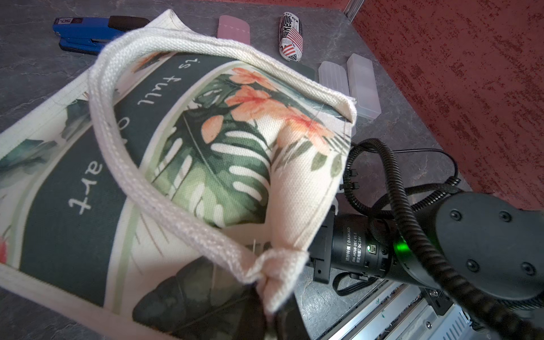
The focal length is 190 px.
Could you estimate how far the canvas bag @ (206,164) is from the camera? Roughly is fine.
4 in
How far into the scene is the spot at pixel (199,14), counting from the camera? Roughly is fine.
18 in
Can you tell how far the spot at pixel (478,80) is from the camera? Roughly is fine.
20 in
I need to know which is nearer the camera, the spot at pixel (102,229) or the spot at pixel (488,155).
the spot at pixel (102,229)
